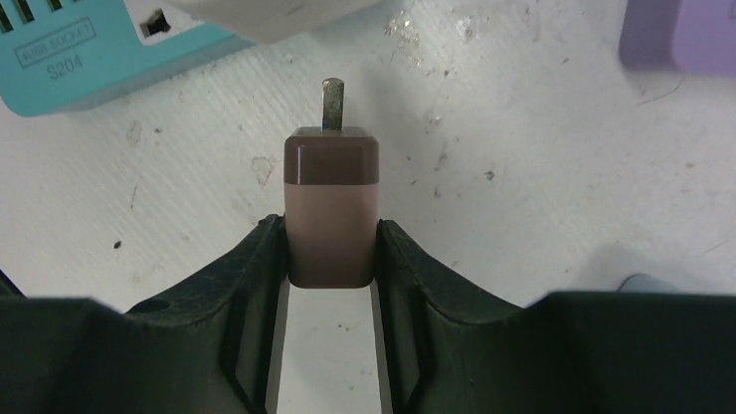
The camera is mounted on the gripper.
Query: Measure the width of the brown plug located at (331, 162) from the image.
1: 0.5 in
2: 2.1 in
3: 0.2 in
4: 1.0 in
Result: 4
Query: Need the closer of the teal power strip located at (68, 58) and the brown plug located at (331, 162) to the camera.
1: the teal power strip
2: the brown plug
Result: 2
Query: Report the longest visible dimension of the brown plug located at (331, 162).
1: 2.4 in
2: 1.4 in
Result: 1
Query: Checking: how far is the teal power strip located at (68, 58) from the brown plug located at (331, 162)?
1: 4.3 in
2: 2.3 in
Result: 1
